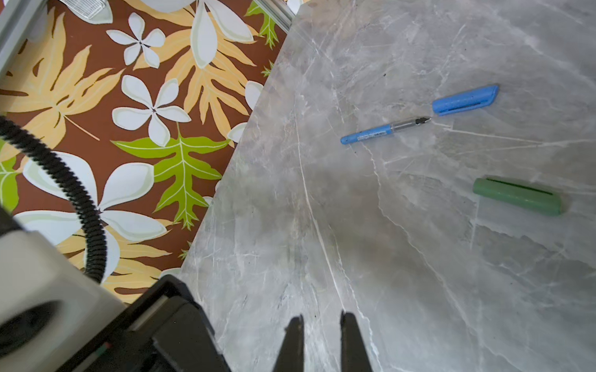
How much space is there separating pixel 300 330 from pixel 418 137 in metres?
0.257

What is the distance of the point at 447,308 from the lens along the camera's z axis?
21.3 centimetres

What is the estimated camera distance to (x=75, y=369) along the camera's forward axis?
121 mm

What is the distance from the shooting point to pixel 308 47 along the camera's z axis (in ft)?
1.833

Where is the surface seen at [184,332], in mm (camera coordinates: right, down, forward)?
(-54, 65, 131)

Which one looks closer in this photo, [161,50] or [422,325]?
[422,325]

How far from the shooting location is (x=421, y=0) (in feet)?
1.163

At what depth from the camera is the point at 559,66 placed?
0.208 m

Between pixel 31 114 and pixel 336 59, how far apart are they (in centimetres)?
54.9

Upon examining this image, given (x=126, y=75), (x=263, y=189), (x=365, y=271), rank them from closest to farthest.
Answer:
(x=365, y=271) < (x=263, y=189) < (x=126, y=75)

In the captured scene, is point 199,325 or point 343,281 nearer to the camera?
point 199,325

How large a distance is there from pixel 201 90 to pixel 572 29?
0.648m

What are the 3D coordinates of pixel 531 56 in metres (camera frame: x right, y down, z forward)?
(0.214, -0.110, 0.228)

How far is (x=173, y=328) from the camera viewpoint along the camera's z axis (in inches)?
5.15

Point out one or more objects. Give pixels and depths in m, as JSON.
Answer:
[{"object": "table", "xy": [468, 314], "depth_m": 0.201}, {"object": "green cap", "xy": [517, 196], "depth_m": 0.194}]

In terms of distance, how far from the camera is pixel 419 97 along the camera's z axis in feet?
0.997

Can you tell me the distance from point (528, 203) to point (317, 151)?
274mm

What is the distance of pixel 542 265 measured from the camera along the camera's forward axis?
17.8 cm
